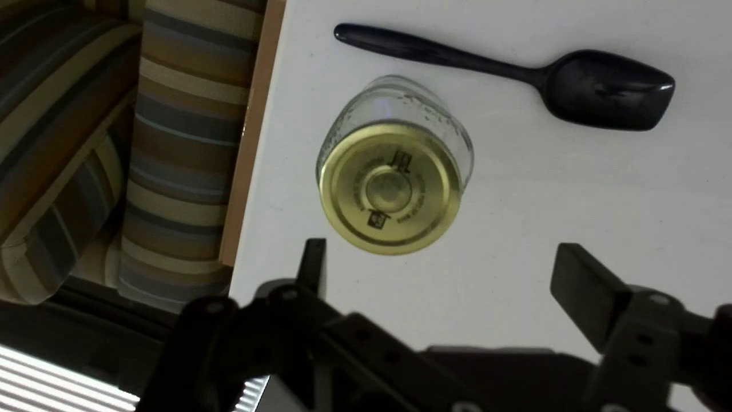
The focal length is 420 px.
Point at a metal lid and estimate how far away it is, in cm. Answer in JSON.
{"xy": [390, 189], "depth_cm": 18.6}
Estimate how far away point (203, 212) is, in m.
0.457
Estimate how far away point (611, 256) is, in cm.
38.2
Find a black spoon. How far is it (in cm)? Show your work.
Location: (505, 68)
Opposite edges: (342, 42), (669, 102)
Size in the image = √((669 - 342)² + (102 - 42)²) = 332 px
True size ≈ 24.4 cm
Depth = focal length · true size / size in the image = 420 · 24.4 / 332 = 30.9 cm
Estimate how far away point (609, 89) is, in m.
0.309
